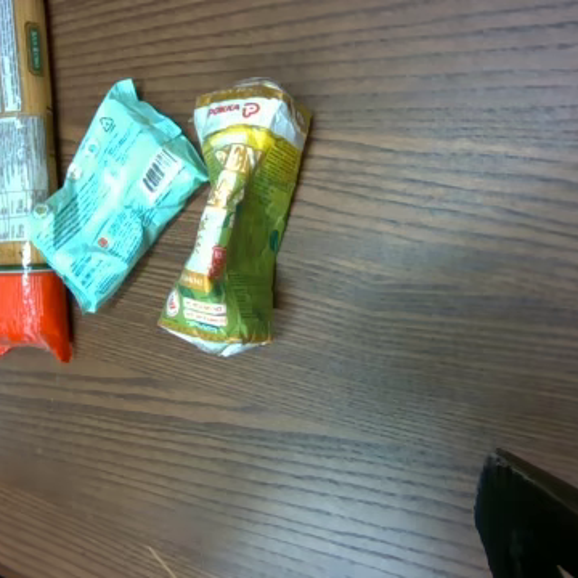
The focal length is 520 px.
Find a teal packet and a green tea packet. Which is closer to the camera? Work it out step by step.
Teal packet: pixel (135, 175), depth ≈ 30.6 cm
Green tea packet: pixel (249, 118), depth ≈ 25.1 cm
Comparison: 25.1 < 30.6
Answer: green tea packet
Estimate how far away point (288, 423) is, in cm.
31.0
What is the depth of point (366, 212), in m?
0.28
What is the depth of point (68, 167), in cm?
35.8
